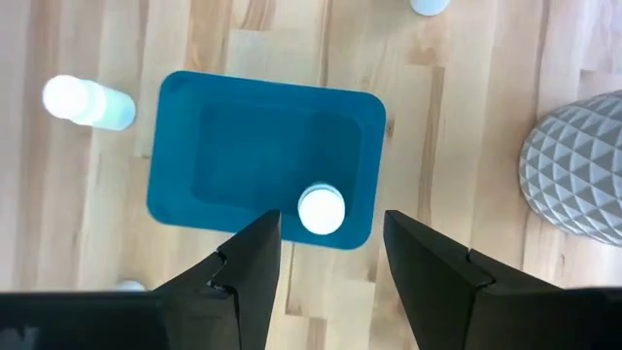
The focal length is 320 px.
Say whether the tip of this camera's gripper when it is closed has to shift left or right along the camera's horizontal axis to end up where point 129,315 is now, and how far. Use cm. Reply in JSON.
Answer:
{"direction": "left", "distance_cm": 3.1}

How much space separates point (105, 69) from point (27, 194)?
0.16 metres

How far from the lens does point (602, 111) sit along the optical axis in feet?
0.78

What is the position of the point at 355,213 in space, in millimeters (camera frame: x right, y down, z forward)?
(40, 35, 280)

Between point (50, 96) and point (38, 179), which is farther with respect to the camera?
point (38, 179)

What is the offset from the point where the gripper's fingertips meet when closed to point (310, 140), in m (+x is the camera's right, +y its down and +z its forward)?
(-0.009, -0.052, 0.213)

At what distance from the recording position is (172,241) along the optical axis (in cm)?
32.9

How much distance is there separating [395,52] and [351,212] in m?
0.17

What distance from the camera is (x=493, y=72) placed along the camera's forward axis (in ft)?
1.03

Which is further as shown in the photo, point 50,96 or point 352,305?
point 352,305

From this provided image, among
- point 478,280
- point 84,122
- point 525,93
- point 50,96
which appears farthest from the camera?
point 525,93

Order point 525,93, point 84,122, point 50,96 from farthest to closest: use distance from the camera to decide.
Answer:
point 525,93
point 84,122
point 50,96

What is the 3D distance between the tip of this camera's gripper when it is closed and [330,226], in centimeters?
14.3

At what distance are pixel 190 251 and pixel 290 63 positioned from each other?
219 mm

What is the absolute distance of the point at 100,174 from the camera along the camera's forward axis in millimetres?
331

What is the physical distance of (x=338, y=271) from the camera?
323 mm

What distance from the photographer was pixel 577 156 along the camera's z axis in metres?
0.24

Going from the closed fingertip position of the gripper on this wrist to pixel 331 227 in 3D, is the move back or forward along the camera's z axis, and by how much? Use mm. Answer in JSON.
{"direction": "forward", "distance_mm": 141}

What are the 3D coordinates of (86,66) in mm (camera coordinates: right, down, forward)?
(-233, -113, 330)

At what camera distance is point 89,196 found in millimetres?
331

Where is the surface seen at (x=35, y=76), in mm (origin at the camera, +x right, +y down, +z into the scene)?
(-289, -103, 331)

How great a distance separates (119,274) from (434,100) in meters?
0.37

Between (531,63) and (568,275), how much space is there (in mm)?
215

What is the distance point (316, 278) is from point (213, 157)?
0.16m

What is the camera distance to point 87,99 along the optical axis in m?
0.26

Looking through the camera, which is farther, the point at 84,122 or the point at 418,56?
the point at 418,56

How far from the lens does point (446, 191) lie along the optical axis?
0.32 meters
